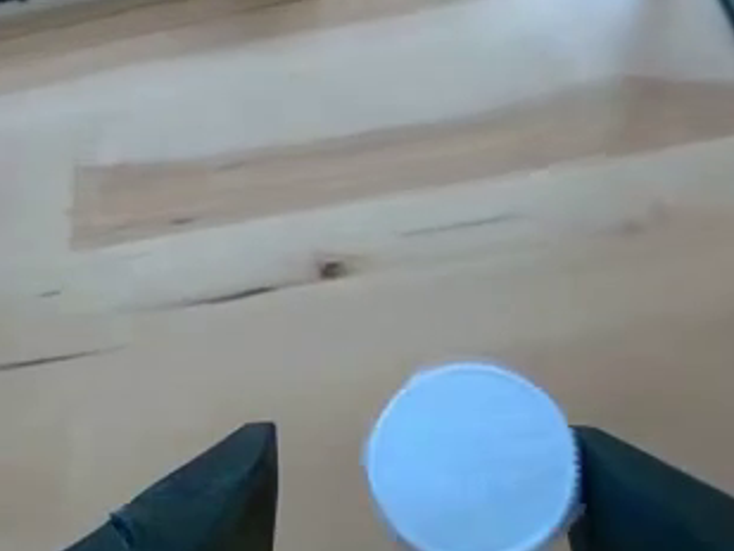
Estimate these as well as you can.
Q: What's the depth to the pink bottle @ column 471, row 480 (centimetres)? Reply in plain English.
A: The z-distance from the camera to the pink bottle @ column 471, row 480 is 9.6 cm.
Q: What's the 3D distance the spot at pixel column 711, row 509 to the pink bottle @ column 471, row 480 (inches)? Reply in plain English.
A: The distance of the spot at pixel column 711, row 509 from the pink bottle @ column 471, row 480 is about 1.1 in.
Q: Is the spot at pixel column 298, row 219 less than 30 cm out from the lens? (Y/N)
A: Y.
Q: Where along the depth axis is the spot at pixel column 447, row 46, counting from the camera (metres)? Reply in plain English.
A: From where the picture was taken, the spot at pixel column 447, row 46 is about 0.200 m away.
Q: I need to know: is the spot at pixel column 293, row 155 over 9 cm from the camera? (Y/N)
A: Y.
